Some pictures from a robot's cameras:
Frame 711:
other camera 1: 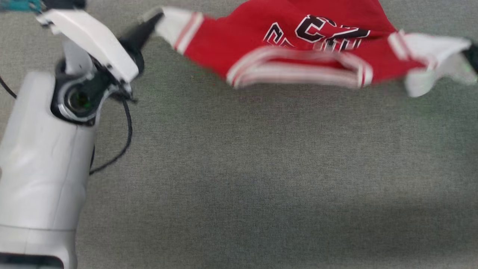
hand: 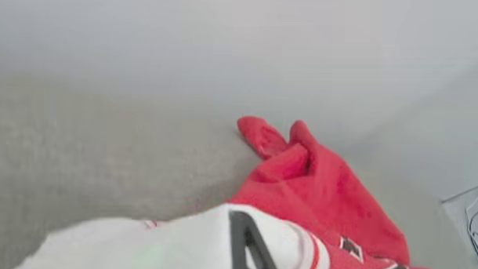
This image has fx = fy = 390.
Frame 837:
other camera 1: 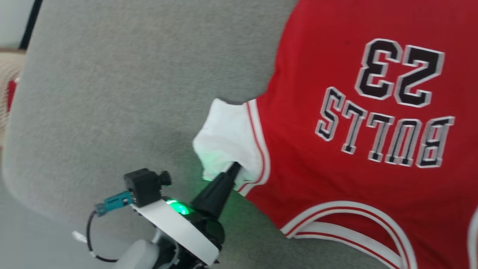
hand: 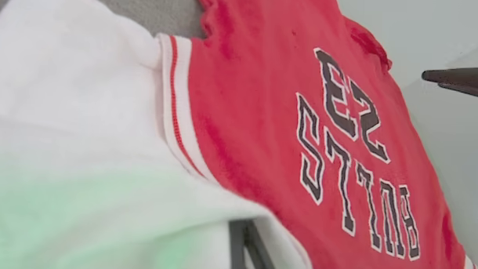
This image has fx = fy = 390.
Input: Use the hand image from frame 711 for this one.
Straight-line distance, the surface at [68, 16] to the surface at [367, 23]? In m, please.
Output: 0.323 meters
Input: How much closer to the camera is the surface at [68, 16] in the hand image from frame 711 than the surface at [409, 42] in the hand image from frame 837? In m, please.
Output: 0.357 meters
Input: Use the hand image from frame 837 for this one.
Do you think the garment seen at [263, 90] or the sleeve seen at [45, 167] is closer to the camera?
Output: The sleeve
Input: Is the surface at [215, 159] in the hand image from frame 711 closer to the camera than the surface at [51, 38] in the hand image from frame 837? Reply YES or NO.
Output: NO
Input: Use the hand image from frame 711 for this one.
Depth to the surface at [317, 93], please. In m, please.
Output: 0.564 meters
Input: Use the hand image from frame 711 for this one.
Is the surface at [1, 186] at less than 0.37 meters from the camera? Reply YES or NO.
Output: YES
